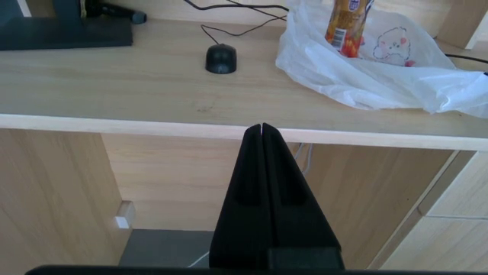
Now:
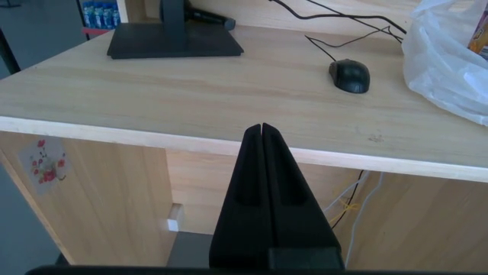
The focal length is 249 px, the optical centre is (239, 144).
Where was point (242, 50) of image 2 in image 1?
[132, 40]
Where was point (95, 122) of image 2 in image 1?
out of view
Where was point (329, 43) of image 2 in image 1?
[232, 32]
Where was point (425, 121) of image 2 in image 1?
[272, 93]
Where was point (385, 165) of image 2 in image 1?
[210, 130]
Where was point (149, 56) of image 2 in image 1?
[33, 47]
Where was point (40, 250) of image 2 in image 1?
out of view
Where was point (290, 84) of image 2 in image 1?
[162, 67]
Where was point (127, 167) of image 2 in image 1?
[45, 161]
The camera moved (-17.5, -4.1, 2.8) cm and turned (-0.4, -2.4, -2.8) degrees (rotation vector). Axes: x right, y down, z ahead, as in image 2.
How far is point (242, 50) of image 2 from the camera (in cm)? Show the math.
In image 1: (132, 40)
Lens distortion: small
Corrected for the turn = (132, 40) rotated by (0.4, 2.4, 2.8) degrees = (149, 35)
Disparity in x = 149 - 242 = -93 px
Pixels from centre = 149 - 239 = -90 px
Depth = (focal length * move right - pixels from centre * move ahead) / disparity = (249 * (-17.5) - (-90) * 2.8) / (-93) = (-4357.5 - (-252)) / (-93) = -4105.5 / (-93) = 44.1 cm
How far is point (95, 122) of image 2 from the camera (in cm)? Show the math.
In image 1: out of view, so can't triangulate
Estimated depth ~ 26.9 cm
